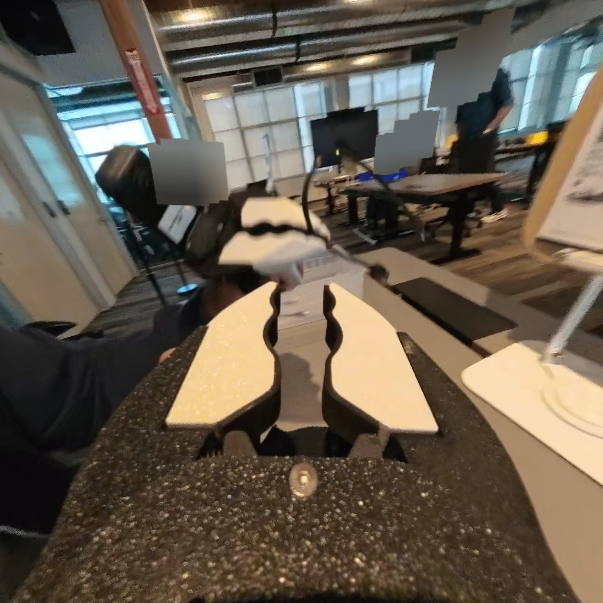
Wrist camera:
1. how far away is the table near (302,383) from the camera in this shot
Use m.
Estimated at 0.42m.
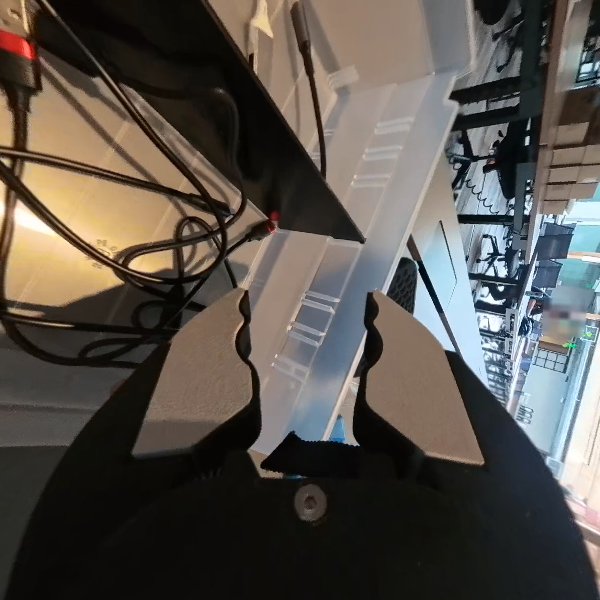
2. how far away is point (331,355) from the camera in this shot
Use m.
Estimated at 0.16m.
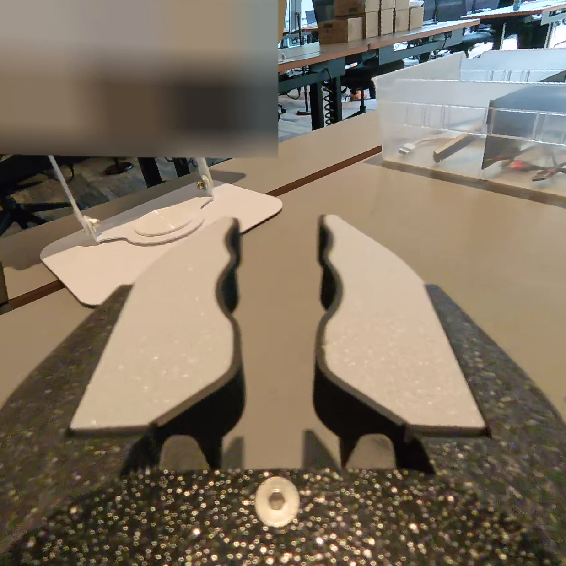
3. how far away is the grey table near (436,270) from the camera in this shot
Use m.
Estimated at 0.29m.
